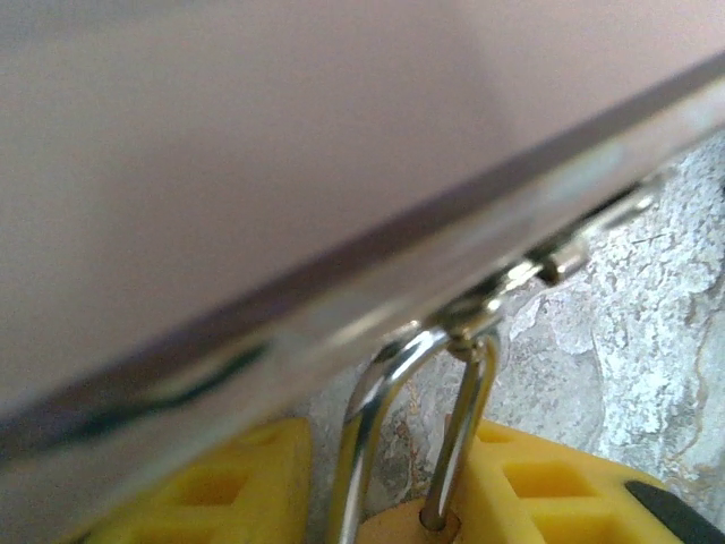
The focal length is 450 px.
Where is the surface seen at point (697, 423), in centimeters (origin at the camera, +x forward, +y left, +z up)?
(12.4, -9.3, -4.2)

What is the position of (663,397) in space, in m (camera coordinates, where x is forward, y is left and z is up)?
(0.123, -0.082, -0.035)

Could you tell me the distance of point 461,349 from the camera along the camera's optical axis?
2.40 inches

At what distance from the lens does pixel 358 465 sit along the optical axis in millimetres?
64

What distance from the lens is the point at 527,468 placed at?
7.0 centimetres

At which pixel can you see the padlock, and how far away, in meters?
(400,525), 0.085 meters

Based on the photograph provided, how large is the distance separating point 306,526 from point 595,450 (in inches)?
2.94

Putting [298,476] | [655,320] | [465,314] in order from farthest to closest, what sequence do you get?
[655,320], [298,476], [465,314]

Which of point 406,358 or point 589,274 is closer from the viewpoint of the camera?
point 406,358

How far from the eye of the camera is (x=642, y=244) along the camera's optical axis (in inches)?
5.27

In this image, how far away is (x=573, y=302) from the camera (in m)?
0.122

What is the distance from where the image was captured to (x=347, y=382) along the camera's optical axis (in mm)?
101

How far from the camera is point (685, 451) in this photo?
121mm

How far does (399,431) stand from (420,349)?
0.047 m

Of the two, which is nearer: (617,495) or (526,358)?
(617,495)

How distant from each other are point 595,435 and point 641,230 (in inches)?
2.52

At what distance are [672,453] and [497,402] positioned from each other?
0.179 ft

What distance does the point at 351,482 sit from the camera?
6.5cm
